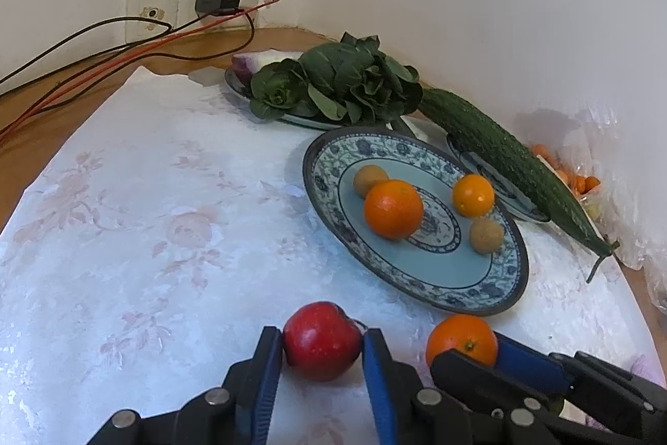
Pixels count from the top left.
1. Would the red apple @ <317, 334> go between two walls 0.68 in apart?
nope
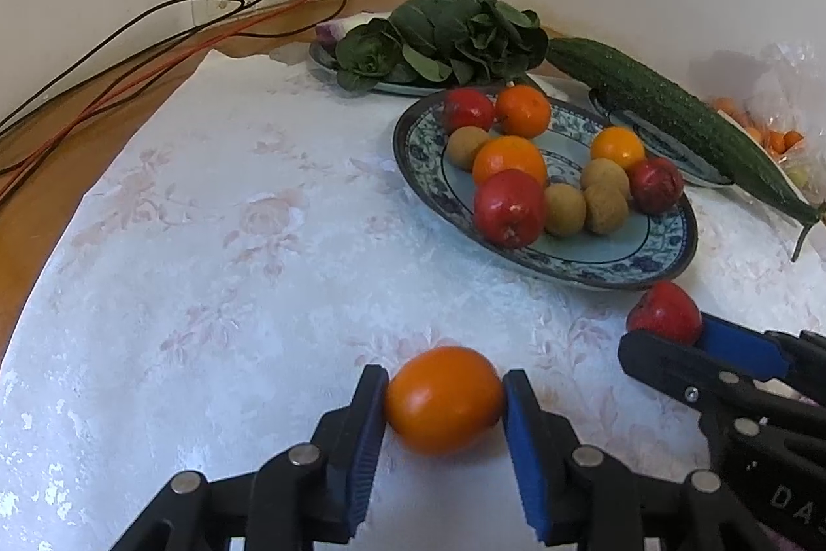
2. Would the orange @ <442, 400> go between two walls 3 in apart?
yep
